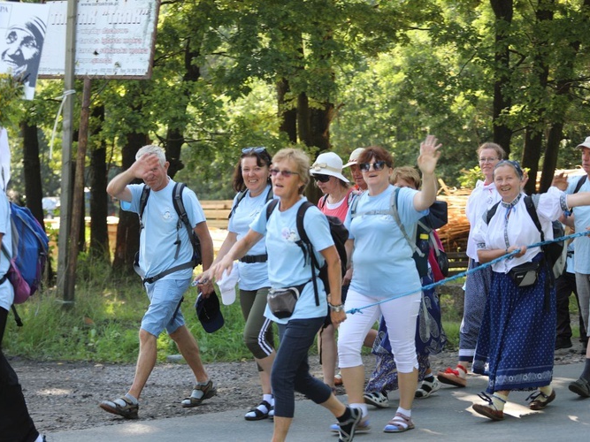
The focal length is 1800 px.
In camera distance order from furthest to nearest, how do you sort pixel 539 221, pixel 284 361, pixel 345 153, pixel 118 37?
pixel 345 153 → pixel 118 37 → pixel 539 221 → pixel 284 361

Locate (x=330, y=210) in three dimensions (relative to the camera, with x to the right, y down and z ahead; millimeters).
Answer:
(274, -79, 13920)

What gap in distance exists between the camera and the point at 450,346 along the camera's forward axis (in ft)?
62.5

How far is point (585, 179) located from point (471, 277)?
1436 mm

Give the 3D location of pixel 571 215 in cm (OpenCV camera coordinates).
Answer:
(223, -5, 1450)

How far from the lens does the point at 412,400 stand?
501 inches

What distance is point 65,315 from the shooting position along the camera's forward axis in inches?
766

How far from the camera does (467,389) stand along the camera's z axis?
1491 cm

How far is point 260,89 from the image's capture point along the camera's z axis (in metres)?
59.2

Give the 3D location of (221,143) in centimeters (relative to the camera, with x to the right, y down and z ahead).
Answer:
(-116, -123, 2842)

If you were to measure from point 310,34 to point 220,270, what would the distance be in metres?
18.0

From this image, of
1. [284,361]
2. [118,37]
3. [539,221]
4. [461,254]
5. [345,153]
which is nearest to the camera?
[284,361]

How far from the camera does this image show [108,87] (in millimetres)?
26814

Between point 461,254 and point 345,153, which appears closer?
point 461,254

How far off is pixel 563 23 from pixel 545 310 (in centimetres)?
1726

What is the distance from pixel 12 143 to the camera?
70.0m

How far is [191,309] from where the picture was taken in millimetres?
21264

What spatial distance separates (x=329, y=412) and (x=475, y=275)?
241cm

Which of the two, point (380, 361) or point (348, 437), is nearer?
point (348, 437)

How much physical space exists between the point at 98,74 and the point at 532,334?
28.6 ft

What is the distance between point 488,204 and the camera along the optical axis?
15.0m

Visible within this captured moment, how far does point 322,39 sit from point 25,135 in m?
6.00

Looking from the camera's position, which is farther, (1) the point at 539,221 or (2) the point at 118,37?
(2) the point at 118,37
